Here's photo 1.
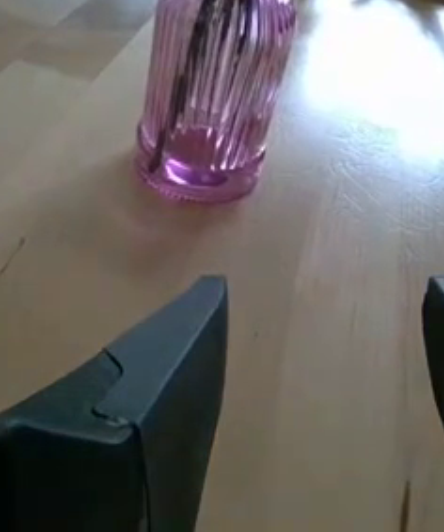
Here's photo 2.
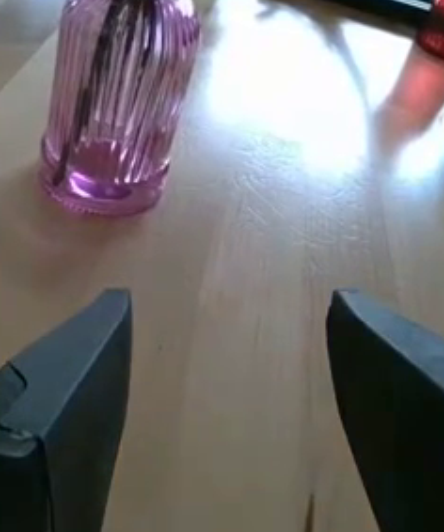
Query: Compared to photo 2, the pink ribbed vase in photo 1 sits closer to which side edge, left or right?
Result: right
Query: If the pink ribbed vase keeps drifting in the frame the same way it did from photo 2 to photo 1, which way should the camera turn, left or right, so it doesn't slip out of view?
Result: right
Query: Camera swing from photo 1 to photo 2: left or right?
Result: right
